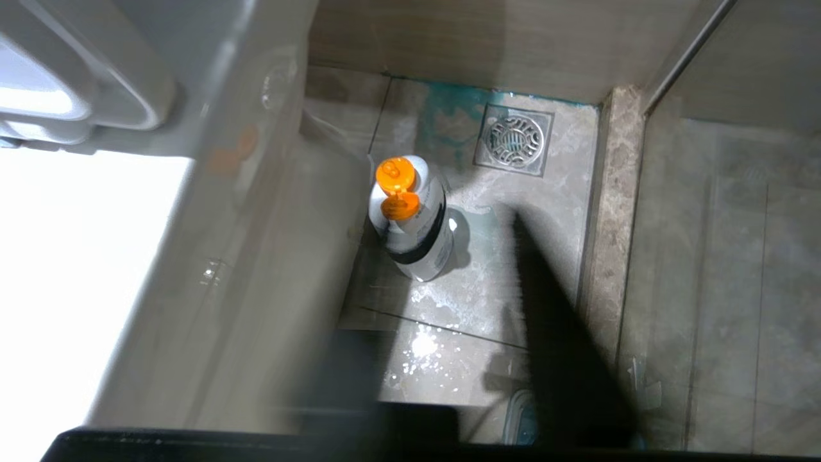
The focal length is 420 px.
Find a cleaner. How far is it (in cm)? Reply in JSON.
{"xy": [408, 204], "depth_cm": 32.3}
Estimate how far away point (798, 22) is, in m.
0.38
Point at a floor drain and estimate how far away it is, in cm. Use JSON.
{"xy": [511, 146], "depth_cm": 60.2}
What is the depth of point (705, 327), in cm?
48.8
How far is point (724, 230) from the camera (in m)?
0.51
